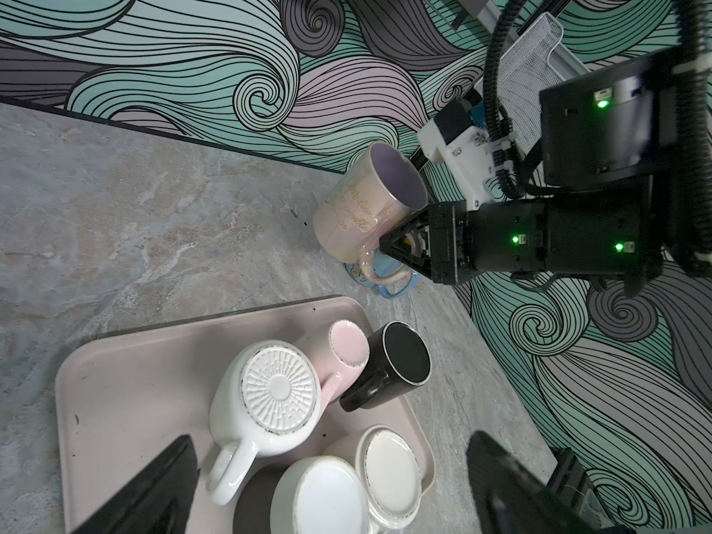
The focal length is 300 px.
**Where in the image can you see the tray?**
<127, 388>

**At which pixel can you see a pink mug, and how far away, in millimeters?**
<360, 210>, 325 mm

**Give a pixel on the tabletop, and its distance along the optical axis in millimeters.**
<71, 208>, 317 mm

